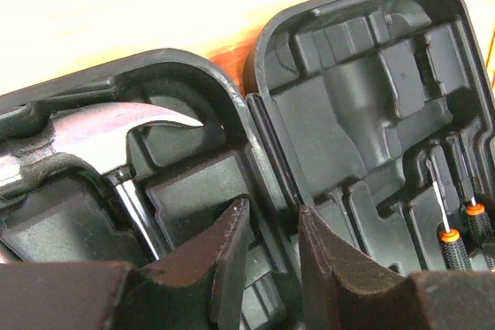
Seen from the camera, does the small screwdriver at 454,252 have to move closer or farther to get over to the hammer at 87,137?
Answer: Closer.
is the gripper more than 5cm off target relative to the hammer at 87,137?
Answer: Yep.
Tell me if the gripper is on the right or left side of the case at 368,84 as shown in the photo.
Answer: Left.
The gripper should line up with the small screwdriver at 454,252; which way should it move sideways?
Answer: Right.
